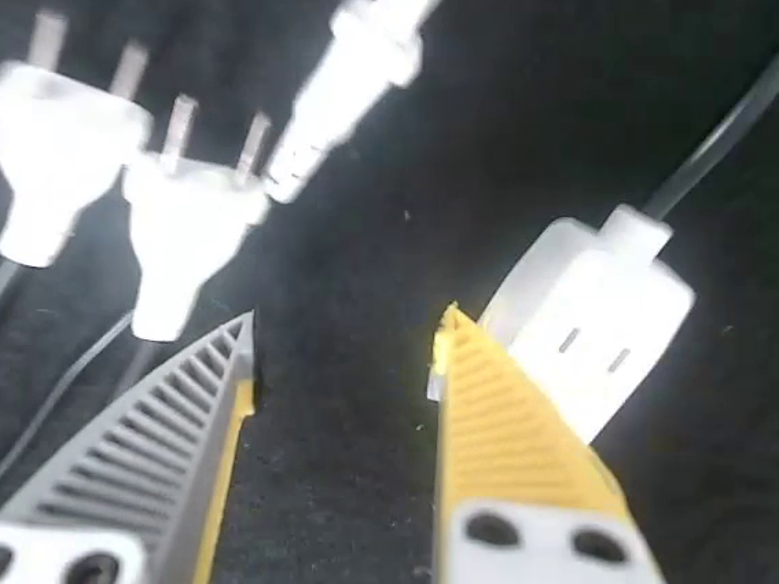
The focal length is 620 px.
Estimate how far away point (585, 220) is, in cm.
13.0
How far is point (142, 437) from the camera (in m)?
0.092
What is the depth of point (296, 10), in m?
0.111
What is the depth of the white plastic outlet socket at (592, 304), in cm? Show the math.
Actual size ~ 3.7 cm
Endpoints: (527, 250), (658, 359)
Apparent size = sqrt((658 - 527)**2 + (359 - 250)**2) = 170 px
Depth = focal length * actual size / apparent size = 620 * 3.7 / 170 = 13.5 cm
